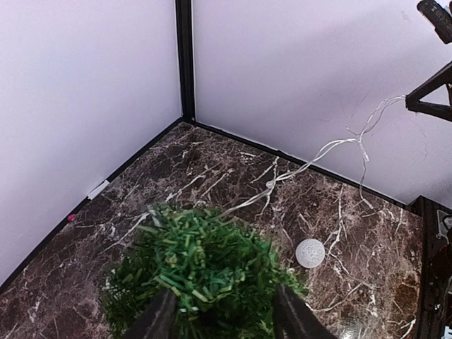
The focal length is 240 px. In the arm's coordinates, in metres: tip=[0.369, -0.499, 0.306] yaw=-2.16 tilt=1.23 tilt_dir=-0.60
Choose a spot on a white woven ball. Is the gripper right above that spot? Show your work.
White woven ball: pixel (309, 252)
Where the gripper would land: (225, 298)
Offset right in the image ~ 0.161 m
Offset up in the image ~ 0.162 m
Image right, in the arm's axes = (cos(yaw), sin(yaw)) = (cos(-2.16), sin(-2.16)) = (-0.556, -0.831)
Image up, in the arm's axes = (-sin(yaw), cos(yaw)) = (0.831, -0.556)
Move = offset right * image right + offset up * image up = 0.161 * (-0.556, -0.831) + 0.162 * (0.831, -0.556) = (0.045, -0.224) m
Target = tip + move = (0.369, -0.499) + (0.045, -0.224) = (0.414, -0.723) m
Distance to move = sqrt(0.045**2 + (-0.224)**2) = 0.228 m
Lined up (within 0.02 m)? 0.228 >= 0.02, so no
